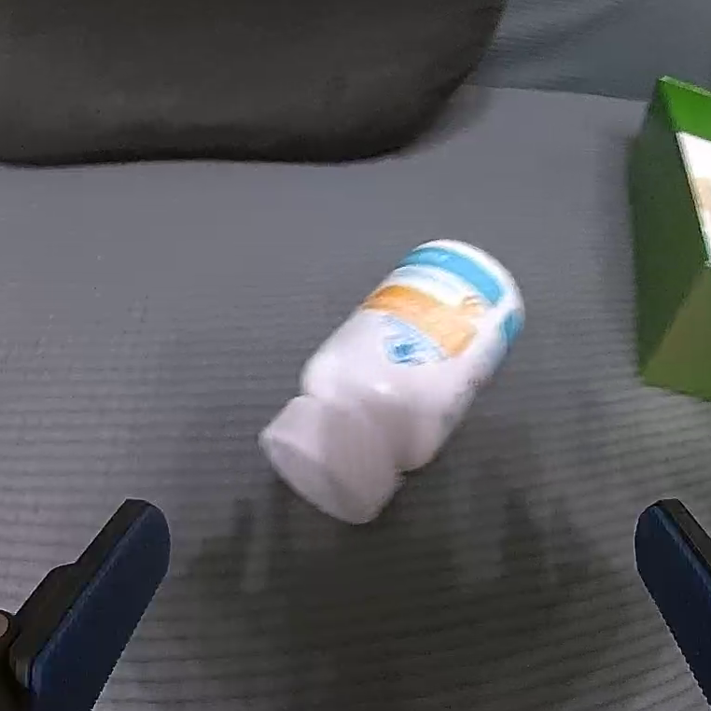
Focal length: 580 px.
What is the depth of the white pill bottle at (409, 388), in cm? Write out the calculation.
Actual size ~ 4.9 cm
Edges: (337, 328), (456, 427)
Size in pixels = sqrt((456 - 337)**2 + (427 - 328)**2) = 155 px
Distance from the camera = focal length * actual size / size in pixels = 580 * 4.9 / 155 = 18.3 cm
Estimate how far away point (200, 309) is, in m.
0.24
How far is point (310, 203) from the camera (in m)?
0.30
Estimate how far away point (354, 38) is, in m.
0.28
